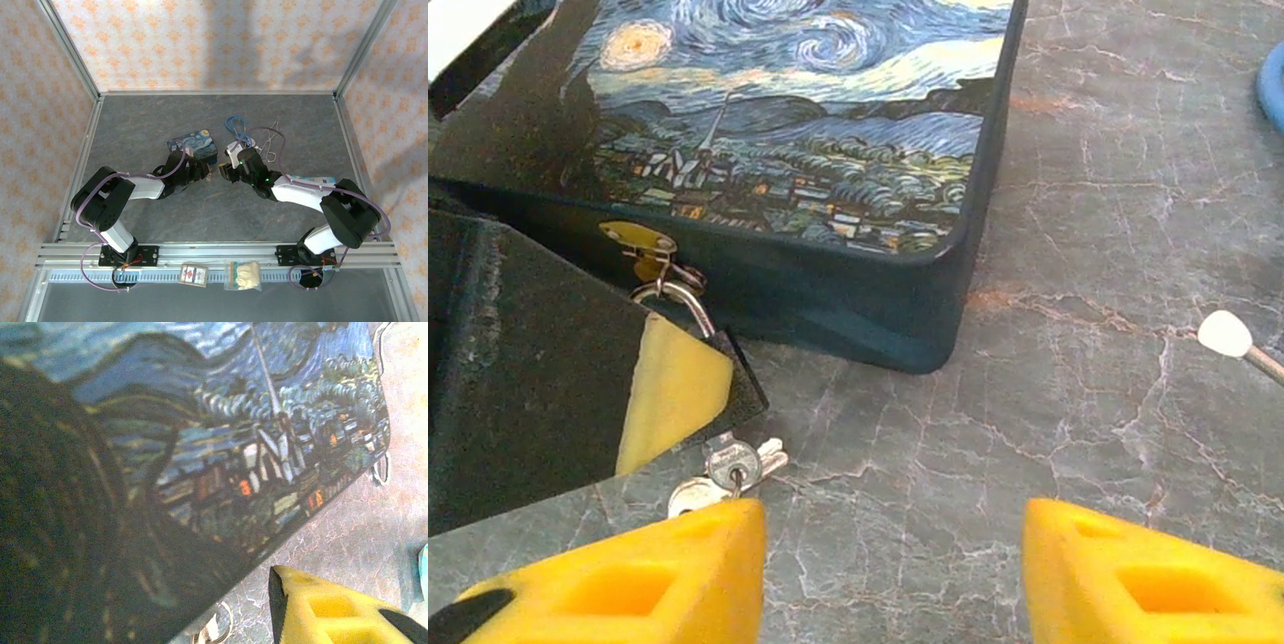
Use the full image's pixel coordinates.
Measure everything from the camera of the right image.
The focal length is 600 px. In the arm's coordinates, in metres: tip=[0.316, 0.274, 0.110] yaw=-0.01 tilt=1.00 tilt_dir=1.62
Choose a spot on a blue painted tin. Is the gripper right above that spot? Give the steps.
Blue painted tin: pixel (811, 121)
Spot straight below the gripper: (924, 589)
Offset right in the picture ≈ -0.025 m
Offset up in the picture ≈ 0.109 m
Picture right, in the arm's axes = (cos(yaw), sin(yaw)) = (cos(-0.01), sin(-0.01)) = (1.000, -0.010)
Picture up, in the arm's axes = (-sin(yaw), cos(yaw)) = (0.010, 1.000)
Move = offset right * picture right + offset up * picture up = -0.025 * (1.000, -0.010) + 0.109 * (0.010, 1.000) = (-0.024, 0.109) m
New position = tip + move = (0.316, 0.274) + (-0.024, 0.109) = (0.292, 0.383) m
Length of the move = sqrt((-0.024)^2 + 0.109^2) = 0.112 m
Lined up (within 0.02 m)? 0.112 >= 0.02, so no
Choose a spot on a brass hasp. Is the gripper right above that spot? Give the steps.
Brass hasp: pixel (643, 236)
Spot straight below the gripper: (924, 589)
Offset right in the picture ≈ -0.072 m
Offset up in the picture ≈ 0.080 m
Picture right, in the arm's axes = (cos(yaw), sin(yaw)) = (cos(-0.01), sin(-0.01)) = (1.000, -0.010)
Picture up, in the arm's axes = (-sin(yaw), cos(yaw)) = (0.010, 1.000)
Move = offset right * picture right + offset up * picture up = -0.072 * (1.000, -0.010) + 0.080 * (0.010, 1.000) = (-0.071, 0.081) m
New position = tip + move = (0.316, 0.274) + (-0.071, 0.081) = (0.245, 0.355) m
Length of the move = sqrt((-0.071)^2 + 0.081^2) = 0.108 m
Lined up (within 0.02 m)? 0.108 >= 0.02, so no
